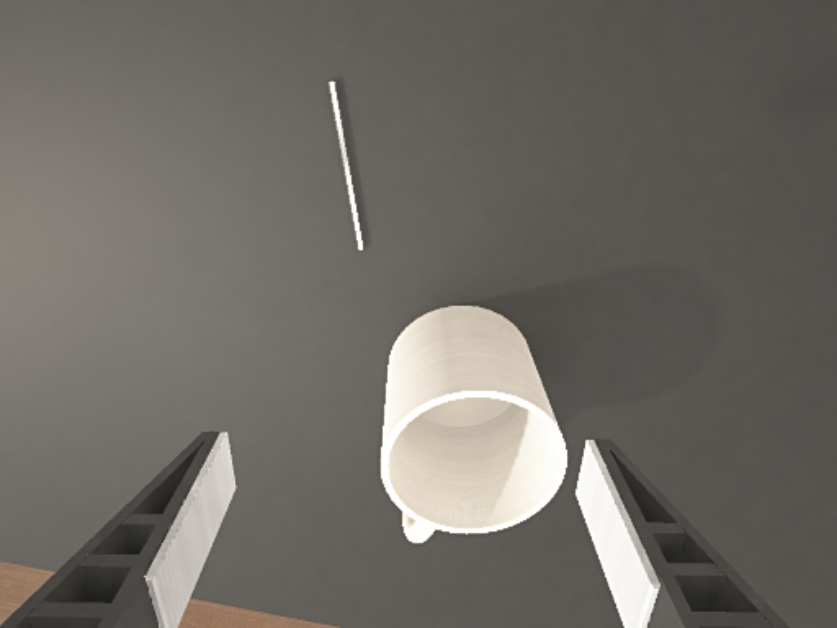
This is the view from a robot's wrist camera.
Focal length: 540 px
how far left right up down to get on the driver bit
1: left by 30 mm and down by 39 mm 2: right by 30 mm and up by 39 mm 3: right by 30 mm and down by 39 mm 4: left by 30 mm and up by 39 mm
4
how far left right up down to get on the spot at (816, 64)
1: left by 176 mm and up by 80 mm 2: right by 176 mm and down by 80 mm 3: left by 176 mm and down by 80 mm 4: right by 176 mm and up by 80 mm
4
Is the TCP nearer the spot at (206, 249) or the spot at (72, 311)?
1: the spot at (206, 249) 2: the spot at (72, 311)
1
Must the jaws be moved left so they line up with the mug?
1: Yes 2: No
2
